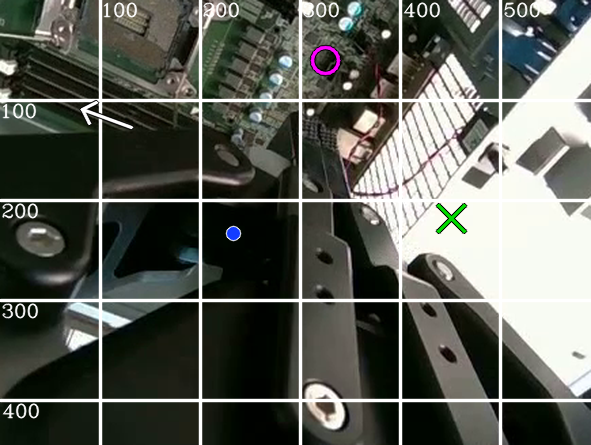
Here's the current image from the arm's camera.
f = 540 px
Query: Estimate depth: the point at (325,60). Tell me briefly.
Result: Roughly 33.6 centimetres.
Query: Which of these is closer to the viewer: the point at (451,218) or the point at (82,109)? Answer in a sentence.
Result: The point at (451,218) is the nearer one.
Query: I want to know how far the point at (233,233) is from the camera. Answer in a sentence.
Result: That's 11.8 centimetres.
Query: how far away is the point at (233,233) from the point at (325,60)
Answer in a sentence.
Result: It's about 24.3 centimetres.
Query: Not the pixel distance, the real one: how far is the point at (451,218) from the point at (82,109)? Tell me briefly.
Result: Best guess: 25.4 centimetres.
